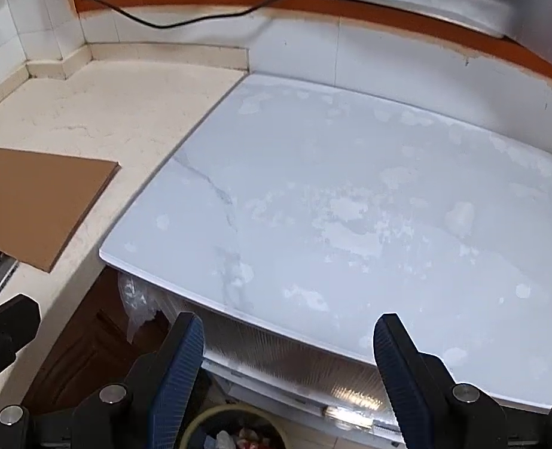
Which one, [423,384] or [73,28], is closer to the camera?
[423,384]

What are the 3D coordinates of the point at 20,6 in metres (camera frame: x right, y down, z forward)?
(-0.651, -0.554, 0.650)

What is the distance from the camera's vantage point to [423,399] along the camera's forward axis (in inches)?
2.89

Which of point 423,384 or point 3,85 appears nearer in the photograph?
point 423,384

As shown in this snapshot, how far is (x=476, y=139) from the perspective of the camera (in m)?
0.59

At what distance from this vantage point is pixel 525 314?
15.27 inches

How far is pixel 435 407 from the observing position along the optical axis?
70mm

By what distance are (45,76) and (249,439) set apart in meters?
1.14

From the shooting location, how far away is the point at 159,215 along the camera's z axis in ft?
1.65

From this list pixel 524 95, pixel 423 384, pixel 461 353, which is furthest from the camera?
pixel 524 95

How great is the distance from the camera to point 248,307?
0.42 meters

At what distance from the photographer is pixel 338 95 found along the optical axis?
66.9 cm

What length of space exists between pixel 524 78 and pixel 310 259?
479 mm

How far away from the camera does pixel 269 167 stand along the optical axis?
555 millimetres

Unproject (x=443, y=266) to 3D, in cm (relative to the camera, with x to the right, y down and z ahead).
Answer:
(21.7, 5.4, 44.4)

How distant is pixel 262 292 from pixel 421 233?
23.0 centimetres

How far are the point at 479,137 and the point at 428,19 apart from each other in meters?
0.24

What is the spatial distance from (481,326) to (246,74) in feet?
2.03

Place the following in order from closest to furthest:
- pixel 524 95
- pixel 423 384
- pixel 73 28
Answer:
pixel 423 384, pixel 524 95, pixel 73 28

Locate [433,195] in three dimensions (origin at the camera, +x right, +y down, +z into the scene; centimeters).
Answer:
(23.5, -4.4, 51.8)

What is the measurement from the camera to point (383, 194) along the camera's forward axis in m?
0.52

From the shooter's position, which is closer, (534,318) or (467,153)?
(534,318)

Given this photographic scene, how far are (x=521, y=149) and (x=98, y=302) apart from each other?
0.76 metres
